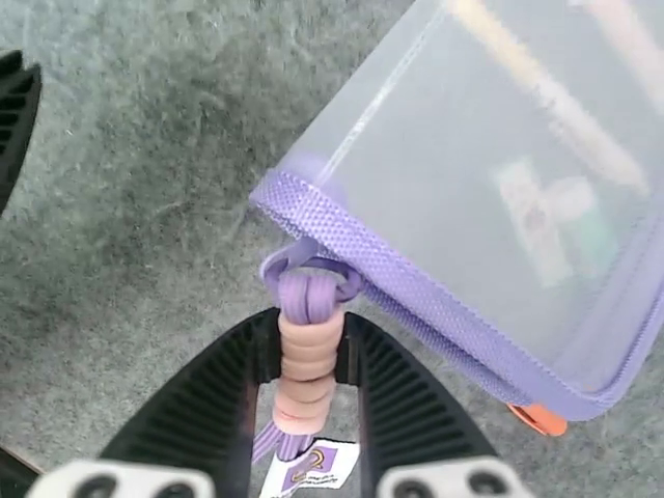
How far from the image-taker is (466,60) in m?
0.202

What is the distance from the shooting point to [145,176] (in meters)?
0.206

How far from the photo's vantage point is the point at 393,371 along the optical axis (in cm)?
10.5

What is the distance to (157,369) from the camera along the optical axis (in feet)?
0.769

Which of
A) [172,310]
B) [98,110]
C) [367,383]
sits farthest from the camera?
[172,310]

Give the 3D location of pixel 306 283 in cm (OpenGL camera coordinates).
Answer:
(-0.9, -0.9, -11.9)

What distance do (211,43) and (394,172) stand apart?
9.4cm

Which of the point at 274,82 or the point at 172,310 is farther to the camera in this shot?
the point at 172,310

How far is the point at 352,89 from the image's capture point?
0.202 metres

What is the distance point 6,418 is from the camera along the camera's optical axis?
0.779 feet

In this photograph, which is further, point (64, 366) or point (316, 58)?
point (64, 366)

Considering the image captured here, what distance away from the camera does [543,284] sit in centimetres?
23.2

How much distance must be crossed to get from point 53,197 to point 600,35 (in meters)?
0.249

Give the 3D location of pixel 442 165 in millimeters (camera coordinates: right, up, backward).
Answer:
(45, 38, -213)

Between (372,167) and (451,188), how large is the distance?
0.038 metres

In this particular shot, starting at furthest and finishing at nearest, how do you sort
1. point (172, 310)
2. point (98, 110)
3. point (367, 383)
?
1. point (172, 310)
2. point (98, 110)
3. point (367, 383)

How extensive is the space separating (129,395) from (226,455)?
182 mm

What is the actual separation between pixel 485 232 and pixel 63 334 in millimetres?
208

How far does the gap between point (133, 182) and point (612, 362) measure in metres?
0.252

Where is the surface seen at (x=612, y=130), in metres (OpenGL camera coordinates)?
(0.123, 0.055, -0.214)

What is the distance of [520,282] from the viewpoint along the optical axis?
0.231 m

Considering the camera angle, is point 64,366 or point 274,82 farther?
point 64,366

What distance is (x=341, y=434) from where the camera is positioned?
9.77 inches
